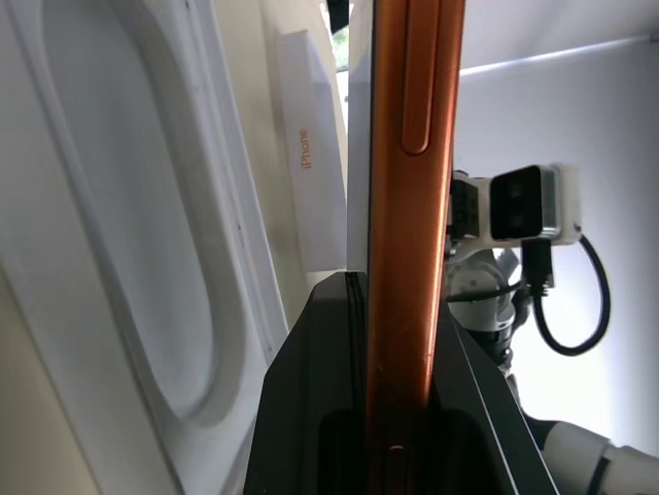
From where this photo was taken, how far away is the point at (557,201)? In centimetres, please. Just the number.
23.0

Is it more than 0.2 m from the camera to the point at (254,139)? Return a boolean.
True

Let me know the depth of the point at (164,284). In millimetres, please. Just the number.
142

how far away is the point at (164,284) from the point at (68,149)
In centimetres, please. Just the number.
5.5

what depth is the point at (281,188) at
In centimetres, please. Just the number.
31.9

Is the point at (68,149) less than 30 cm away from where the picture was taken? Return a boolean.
True

